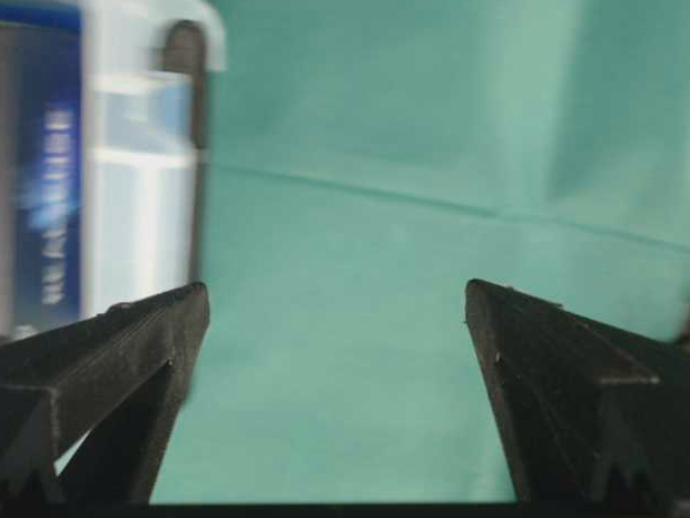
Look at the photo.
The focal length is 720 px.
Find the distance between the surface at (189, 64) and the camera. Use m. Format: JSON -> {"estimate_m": 0.259}
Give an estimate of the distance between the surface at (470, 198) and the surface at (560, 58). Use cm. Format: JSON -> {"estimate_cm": 8.1}
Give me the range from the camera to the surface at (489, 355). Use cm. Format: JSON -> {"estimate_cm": 14.9}
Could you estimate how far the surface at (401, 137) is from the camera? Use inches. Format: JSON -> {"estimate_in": 14.5}
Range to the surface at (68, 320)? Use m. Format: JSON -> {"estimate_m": 0.322}
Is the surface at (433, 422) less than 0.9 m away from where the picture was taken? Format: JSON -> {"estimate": true}
